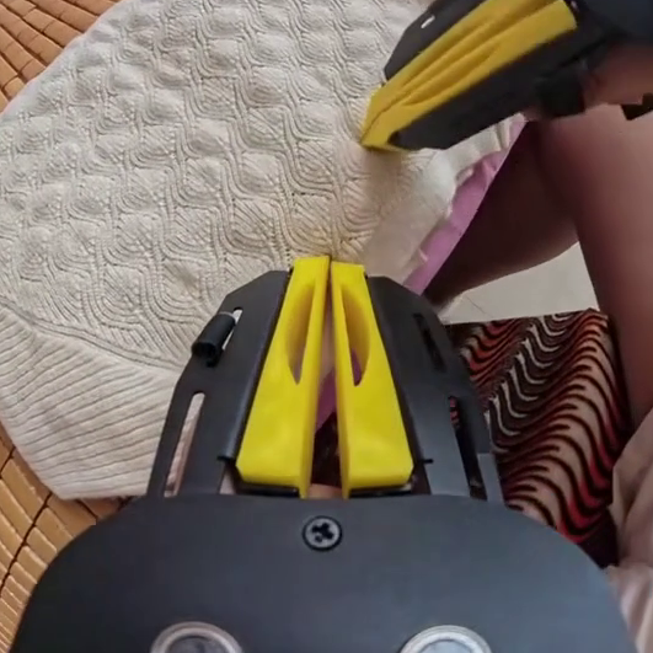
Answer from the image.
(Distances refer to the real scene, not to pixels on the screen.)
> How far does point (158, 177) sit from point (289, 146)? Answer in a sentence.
The Euclidean distance from point (289, 146) to point (158, 177) measures 75 millimeters.
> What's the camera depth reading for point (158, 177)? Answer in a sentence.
The scene depth at point (158, 177) is 166 millimeters.
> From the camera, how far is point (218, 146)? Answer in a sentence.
The image puts point (218, 146) at a depth of 167 millimeters.
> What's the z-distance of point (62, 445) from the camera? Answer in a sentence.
The range from the camera to point (62, 445) is 155 millimeters.
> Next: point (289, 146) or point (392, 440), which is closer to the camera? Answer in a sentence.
Comparing point (289, 146) with point (392, 440), the nearer to the camera is point (392, 440).
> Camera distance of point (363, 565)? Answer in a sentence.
Point (363, 565) has a depth from the camera of 49 millimeters.
